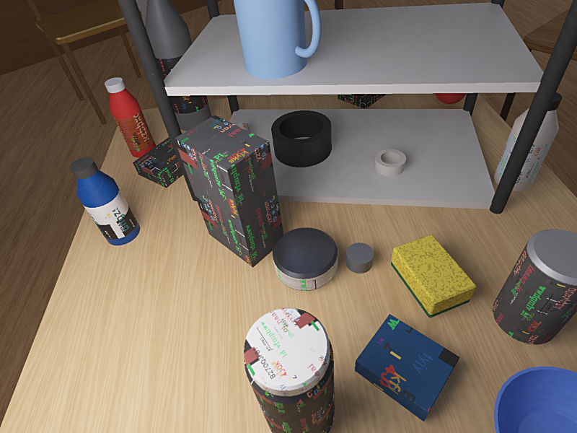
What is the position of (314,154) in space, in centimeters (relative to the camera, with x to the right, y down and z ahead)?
(4.3, -10.3, 63.1)

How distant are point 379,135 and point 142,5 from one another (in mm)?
2055

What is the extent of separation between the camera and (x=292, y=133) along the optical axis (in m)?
0.697

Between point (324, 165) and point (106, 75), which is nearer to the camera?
point (324, 165)

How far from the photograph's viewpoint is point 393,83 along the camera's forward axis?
0.445m

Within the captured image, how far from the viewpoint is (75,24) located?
1869mm

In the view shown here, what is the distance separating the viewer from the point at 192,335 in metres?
0.460

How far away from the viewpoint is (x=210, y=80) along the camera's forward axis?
19.45 inches

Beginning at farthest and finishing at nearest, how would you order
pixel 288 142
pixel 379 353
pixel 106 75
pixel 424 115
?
pixel 106 75
pixel 424 115
pixel 288 142
pixel 379 353

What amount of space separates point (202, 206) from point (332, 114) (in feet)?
1.191

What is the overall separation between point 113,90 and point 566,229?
72.6 cm

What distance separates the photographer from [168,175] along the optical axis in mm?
652

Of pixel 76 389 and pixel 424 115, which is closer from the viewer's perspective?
pixel 76 389

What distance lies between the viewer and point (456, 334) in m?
0.431

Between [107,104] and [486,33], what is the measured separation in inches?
87.46

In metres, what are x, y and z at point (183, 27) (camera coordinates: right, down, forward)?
(-0.183, -0.329, 0.661)

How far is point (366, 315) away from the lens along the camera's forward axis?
457mm
